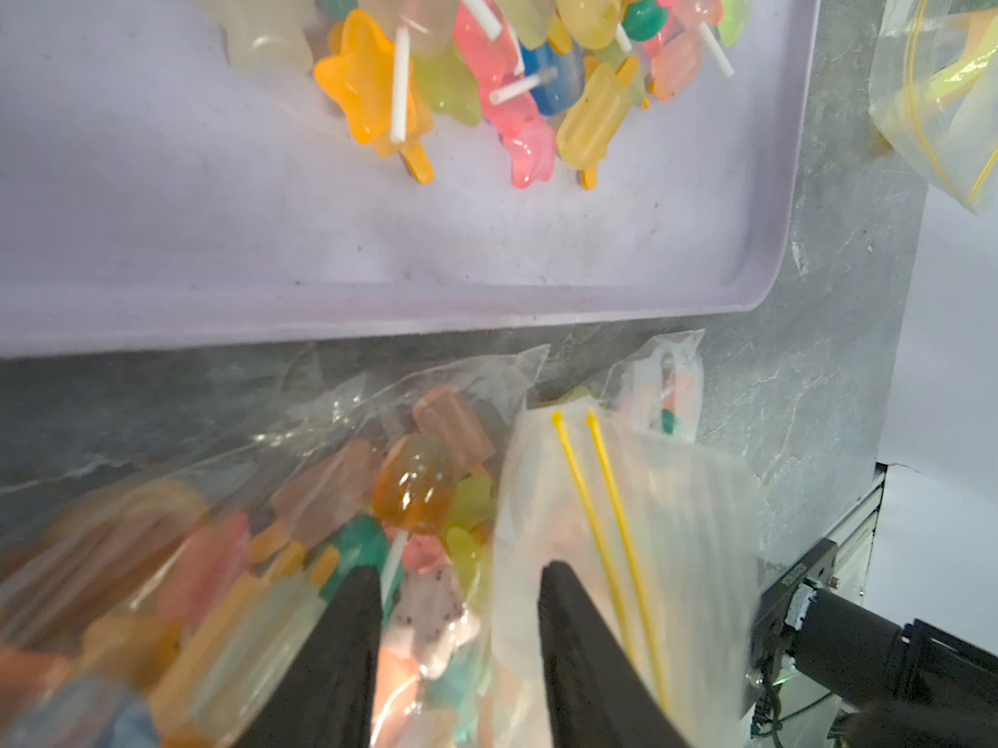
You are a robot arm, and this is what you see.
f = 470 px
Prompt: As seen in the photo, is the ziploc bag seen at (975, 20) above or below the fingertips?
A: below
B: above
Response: B

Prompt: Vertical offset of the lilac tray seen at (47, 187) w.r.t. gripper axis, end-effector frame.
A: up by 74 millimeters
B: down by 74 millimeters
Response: A

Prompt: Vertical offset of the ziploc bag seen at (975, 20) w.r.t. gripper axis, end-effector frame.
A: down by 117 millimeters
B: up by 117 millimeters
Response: B

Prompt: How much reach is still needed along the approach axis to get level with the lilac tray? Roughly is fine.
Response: 12 millimeters

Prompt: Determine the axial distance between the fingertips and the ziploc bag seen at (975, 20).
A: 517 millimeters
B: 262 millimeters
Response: B

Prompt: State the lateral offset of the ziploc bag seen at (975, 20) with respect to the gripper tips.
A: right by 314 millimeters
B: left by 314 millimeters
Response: A

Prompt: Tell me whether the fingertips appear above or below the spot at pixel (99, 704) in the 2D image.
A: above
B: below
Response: A

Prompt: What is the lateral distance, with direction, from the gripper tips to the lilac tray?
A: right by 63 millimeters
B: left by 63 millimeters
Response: B

